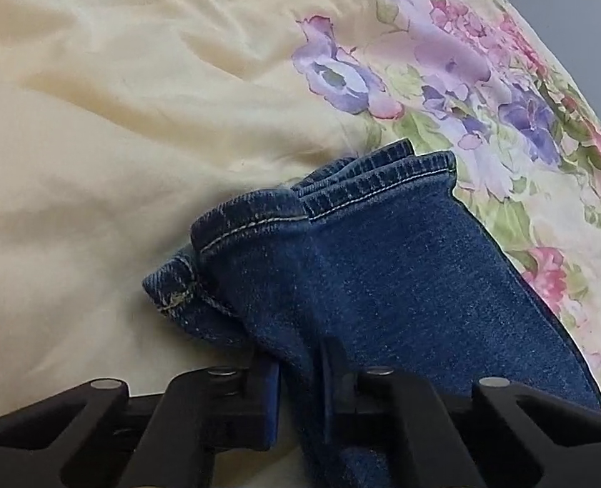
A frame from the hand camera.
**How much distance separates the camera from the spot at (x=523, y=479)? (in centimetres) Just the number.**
7.0

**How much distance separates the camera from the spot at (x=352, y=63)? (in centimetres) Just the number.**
28.7

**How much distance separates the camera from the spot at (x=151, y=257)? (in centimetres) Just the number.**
14.9

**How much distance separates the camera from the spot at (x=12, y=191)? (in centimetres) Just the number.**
12.4

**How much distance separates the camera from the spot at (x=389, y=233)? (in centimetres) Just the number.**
20.3

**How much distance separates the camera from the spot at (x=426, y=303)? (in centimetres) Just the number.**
20.1

